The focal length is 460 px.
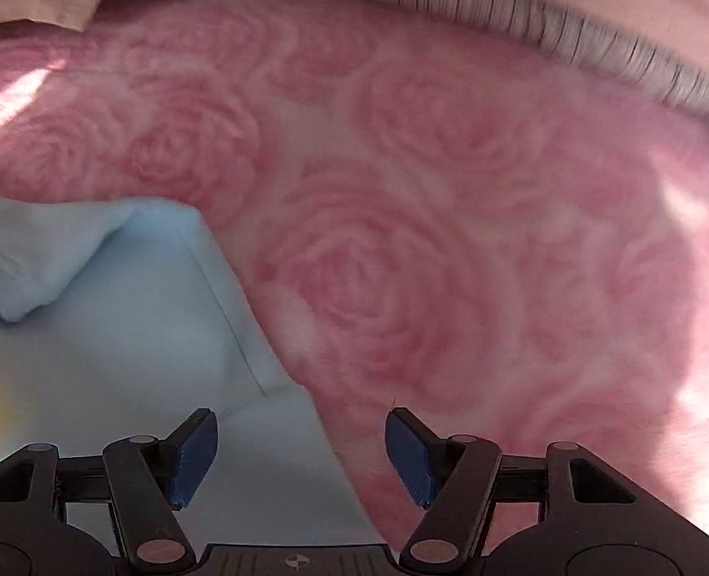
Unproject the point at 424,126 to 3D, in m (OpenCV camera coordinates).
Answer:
(0.047, -0.103, 0.285)

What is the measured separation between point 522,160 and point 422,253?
0.361 ft

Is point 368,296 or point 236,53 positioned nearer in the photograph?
point 368,296

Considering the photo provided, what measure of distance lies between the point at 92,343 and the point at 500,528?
7.54 inches

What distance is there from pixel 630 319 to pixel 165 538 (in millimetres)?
255

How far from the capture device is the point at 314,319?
0.21 meters

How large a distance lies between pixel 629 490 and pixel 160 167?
0.27 metres

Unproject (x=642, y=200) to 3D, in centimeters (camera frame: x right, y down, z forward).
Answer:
(20.8, -6.4, 28.2)

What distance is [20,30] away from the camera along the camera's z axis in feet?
1.05

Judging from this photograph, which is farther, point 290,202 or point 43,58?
point 43,58

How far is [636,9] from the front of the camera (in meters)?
0.27

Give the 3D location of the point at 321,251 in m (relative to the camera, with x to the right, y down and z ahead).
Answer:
(-0.016, -0.018, 0.229)

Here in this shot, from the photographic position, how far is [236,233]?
0.23 m

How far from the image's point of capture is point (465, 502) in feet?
0.23

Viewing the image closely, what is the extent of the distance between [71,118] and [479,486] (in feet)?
1.08

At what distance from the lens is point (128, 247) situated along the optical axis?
211 mm

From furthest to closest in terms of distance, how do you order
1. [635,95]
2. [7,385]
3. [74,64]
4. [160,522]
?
[635,95]
[74,64]
[7,385]
[160,522]

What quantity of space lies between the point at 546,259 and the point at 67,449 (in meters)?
0.25

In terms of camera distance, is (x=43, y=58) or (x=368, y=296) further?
(x=43, y=58)

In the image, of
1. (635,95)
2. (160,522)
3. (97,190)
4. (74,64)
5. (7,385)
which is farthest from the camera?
(635,95)

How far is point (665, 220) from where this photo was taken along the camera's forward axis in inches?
10.88

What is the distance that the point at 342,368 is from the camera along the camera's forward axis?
7.85 inches

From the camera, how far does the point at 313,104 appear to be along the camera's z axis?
11.24 inches
